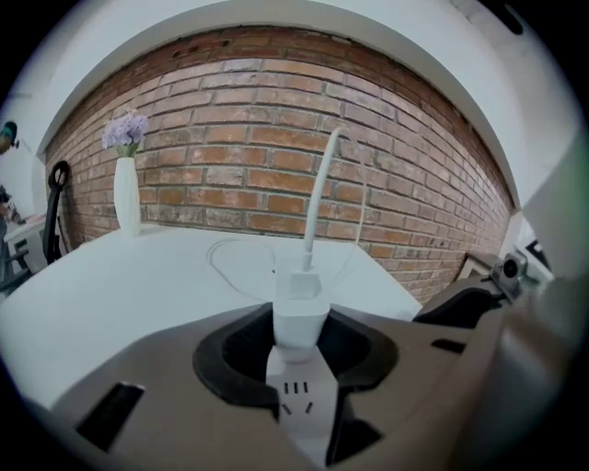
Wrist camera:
The spot at [337, 292] sits 21.4 centimetres from the camera.
From the viewpoint of this photo, the spot at [277, 328] is 8.1 centimetres away.
Of the spot at [375, 225] and the spot at [306, 347], the one with the larger depth is the spot at [375, 225].
Relative to the camera, the spot at [236, 250] sits at a depth of 29.8 centimetres.
By my estimate, the spot at [325, 205] is 39.4 centimetres from the camera.
Going straight from the spot at [236, 250] to the spot at [337, 292] covers 22.7 centimetres.
